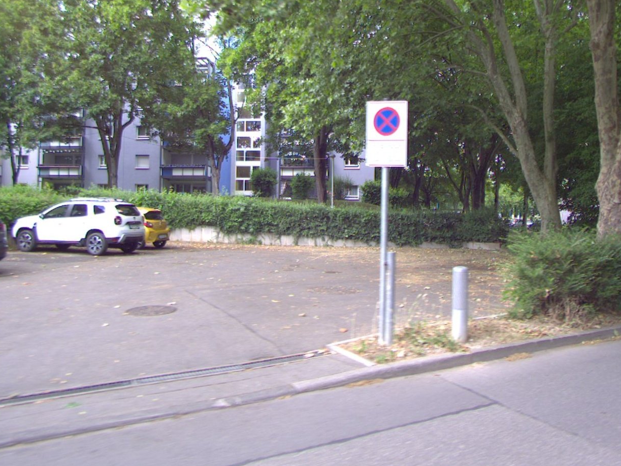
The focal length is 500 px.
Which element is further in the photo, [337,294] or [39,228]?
[39,228]

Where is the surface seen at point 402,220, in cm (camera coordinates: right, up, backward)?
(373, 50, -2033)

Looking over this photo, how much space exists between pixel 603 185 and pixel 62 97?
24.3m

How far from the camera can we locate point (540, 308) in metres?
6.57

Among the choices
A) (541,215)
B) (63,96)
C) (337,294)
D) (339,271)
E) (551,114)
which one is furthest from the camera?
(63,96)

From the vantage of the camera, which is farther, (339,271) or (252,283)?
(339,271)

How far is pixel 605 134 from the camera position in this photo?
10.5 metres

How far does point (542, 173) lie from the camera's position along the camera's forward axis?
15453 millimetres

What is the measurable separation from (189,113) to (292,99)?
13226 millimetres

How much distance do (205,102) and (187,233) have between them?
29.7ft

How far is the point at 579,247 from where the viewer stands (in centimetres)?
663

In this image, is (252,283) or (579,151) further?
(579,151)

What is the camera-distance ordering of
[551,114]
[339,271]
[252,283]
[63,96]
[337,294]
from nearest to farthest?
[337,294], [252,283], [339,271], [551,114], [63,96]

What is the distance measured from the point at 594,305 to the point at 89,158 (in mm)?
47732

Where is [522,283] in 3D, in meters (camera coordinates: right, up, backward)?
(2.75, -0.62, -6.60)

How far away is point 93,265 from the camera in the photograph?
38.7 ft

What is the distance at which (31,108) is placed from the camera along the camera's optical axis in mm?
25272

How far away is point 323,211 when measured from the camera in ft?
68.6

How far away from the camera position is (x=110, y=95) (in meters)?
25.5

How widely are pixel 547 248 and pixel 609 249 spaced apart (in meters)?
1.08

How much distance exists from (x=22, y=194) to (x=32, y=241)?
236cm

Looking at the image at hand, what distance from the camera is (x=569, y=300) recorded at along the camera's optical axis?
260 inches

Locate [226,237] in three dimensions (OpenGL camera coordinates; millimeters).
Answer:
(-3745, -175, -22055)
